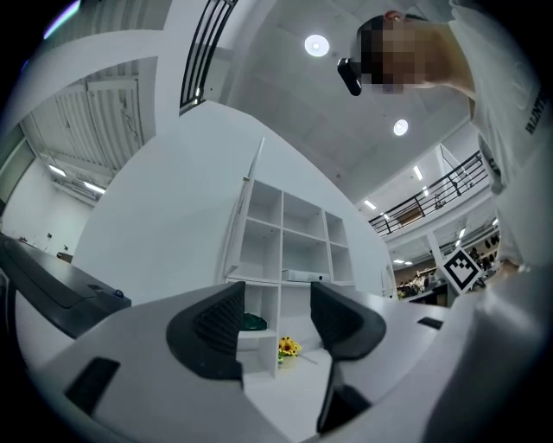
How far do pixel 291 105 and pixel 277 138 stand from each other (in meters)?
2.85

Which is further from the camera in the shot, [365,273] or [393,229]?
[393,229]

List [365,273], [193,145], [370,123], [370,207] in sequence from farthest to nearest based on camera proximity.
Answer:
[370,207] > [370,123] > [365,273] > [193,145]

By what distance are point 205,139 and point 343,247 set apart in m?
1.72

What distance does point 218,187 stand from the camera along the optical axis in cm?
99.4

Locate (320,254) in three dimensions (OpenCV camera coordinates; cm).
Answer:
(33.2, 26.9, 97.0)

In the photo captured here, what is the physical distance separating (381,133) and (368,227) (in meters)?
4.11

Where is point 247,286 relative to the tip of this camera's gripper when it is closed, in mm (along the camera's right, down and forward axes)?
(-197, 370, 657)

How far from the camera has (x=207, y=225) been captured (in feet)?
2.70

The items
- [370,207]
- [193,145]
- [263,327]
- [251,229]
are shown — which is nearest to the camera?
[263,327]

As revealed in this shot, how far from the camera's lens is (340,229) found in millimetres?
1191

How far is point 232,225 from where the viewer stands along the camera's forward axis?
2.996 feet

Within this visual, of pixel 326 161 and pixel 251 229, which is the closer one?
pixel 251 229

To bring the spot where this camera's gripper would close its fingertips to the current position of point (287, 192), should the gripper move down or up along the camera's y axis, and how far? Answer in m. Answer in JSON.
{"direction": "up", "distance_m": 0.264}

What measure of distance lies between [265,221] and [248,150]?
902 mm

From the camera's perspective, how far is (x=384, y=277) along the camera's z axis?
173.5 centimetres

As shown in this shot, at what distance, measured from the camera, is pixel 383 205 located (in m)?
5.61

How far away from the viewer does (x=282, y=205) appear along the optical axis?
88.7cm

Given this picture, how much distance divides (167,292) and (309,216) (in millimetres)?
1217

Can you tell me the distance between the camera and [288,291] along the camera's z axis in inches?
35.37

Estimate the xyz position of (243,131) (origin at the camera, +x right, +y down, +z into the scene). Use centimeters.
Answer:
(-46.0, -120.3, 153.6)

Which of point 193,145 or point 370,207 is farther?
point 370,207

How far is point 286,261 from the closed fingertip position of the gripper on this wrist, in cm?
91.5

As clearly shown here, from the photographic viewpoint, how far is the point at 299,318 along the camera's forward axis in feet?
2.73

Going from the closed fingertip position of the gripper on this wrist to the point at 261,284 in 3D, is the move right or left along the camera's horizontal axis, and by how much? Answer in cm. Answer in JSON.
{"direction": "left", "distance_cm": 8.5}

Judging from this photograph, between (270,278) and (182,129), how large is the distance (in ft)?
5.49

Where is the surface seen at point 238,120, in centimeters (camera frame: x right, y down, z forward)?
(-57.8, -146.5, 161.1)
